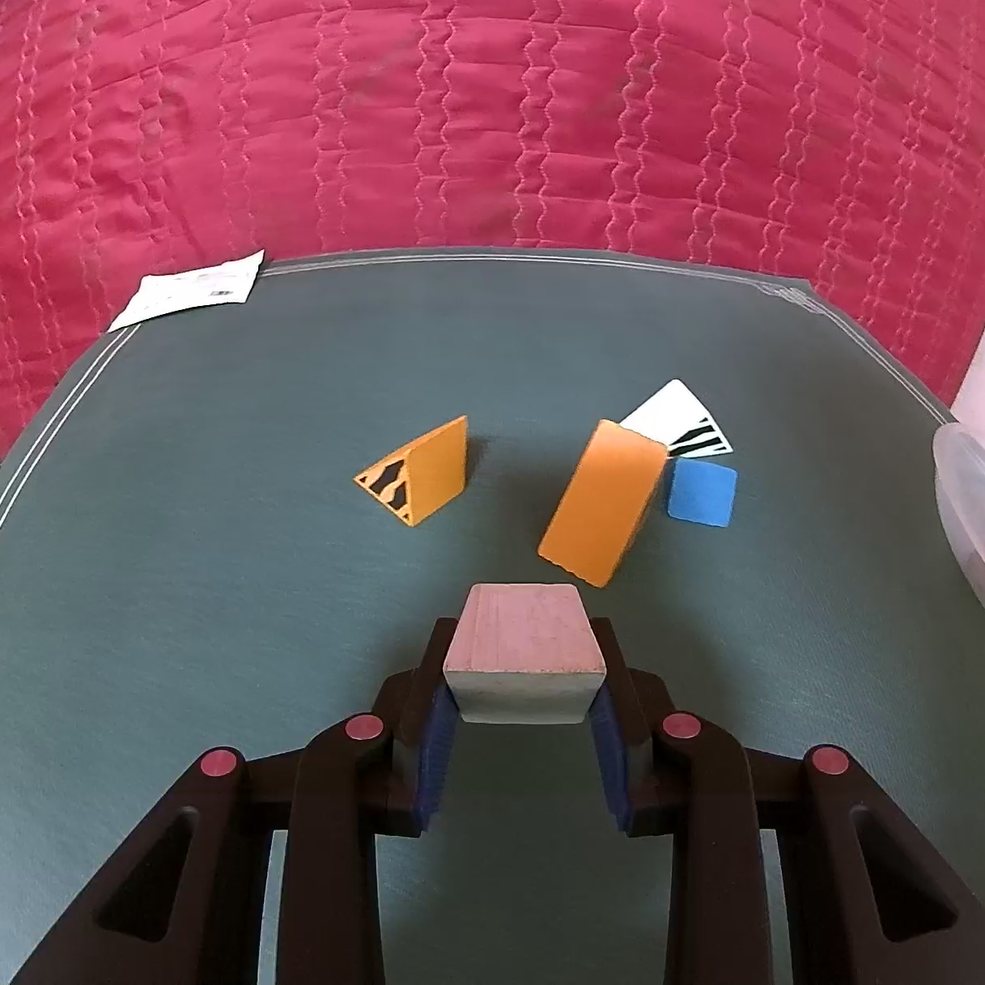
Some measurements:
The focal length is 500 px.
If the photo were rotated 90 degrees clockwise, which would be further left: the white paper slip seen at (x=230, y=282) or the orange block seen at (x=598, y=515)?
The orange block.
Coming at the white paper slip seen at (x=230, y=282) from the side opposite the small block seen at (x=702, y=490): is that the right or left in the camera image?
Left.
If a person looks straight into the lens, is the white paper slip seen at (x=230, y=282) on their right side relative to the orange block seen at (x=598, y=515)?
Yes.
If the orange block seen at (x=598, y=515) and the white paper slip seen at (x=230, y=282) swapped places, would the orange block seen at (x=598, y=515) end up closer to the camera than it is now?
No.
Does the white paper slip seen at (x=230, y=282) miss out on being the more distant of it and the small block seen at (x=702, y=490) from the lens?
No.
